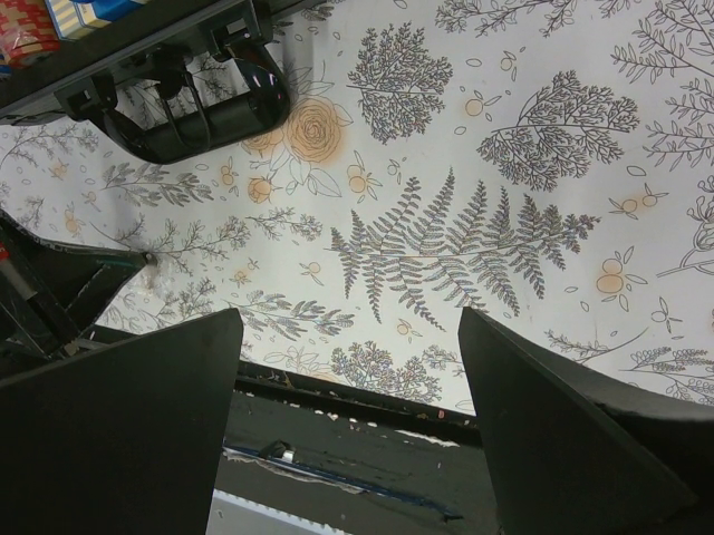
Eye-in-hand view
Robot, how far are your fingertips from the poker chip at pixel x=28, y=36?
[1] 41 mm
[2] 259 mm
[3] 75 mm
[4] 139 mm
2

